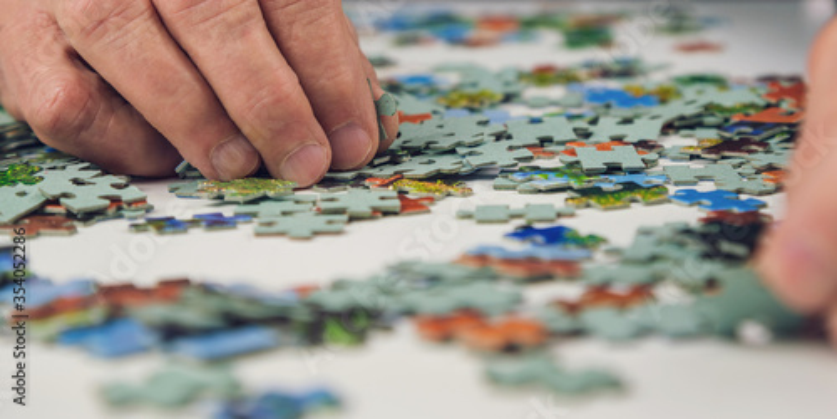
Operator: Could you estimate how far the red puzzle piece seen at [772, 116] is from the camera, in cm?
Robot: 40.3
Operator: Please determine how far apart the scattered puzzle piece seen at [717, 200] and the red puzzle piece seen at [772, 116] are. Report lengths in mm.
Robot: 82
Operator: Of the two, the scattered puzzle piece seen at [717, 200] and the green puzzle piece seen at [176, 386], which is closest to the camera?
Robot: green puzzle piece
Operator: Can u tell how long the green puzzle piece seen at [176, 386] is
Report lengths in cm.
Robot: 2.5
